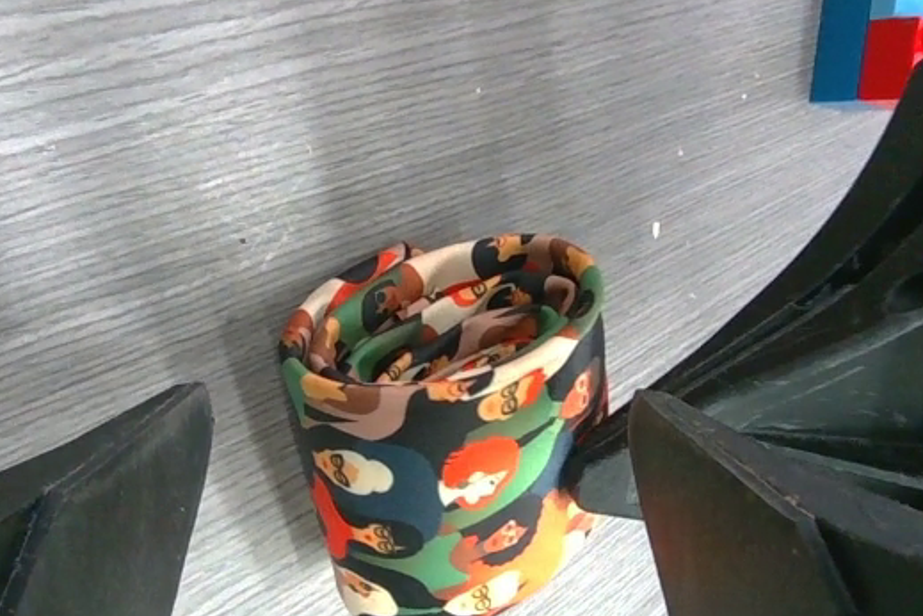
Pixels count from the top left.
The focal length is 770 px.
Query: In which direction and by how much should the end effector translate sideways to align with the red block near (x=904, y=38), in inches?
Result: 7.5 right
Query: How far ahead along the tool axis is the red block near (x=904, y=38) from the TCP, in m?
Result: 0.190
